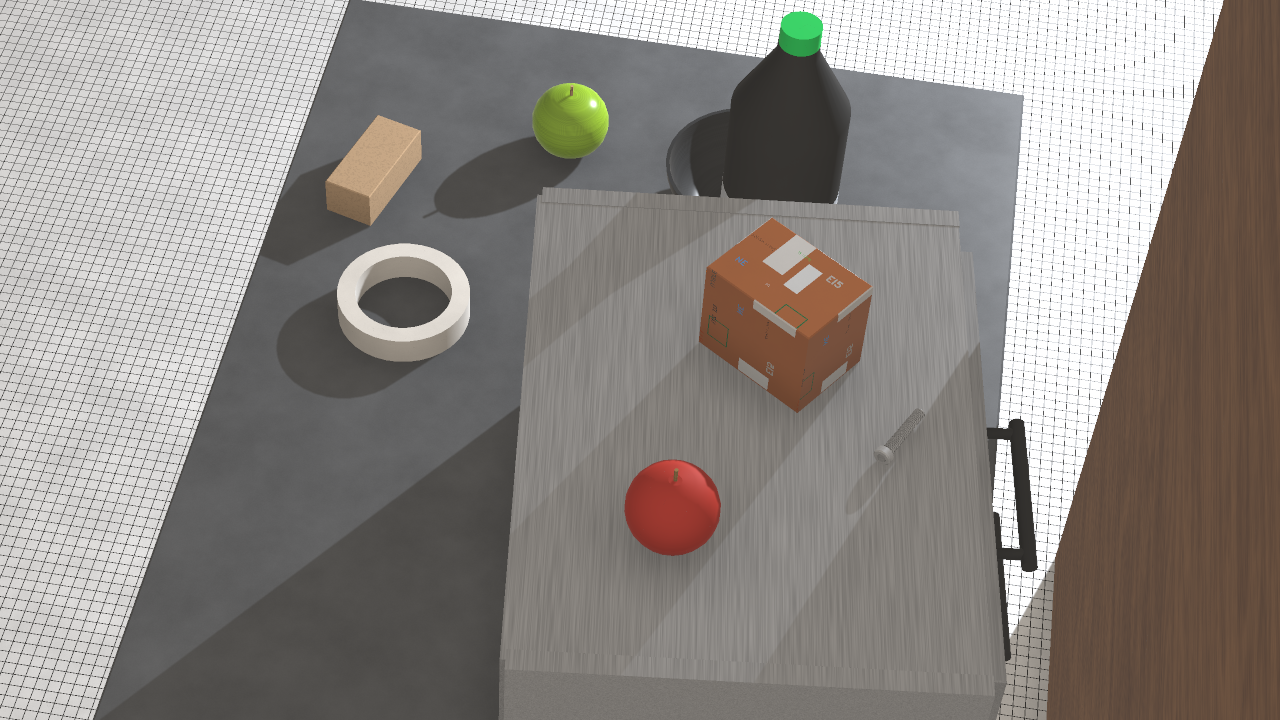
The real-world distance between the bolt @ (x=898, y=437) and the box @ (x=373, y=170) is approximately 2 feet.
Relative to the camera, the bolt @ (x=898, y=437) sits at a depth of 5 feet.
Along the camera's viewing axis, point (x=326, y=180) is 7 feet out.
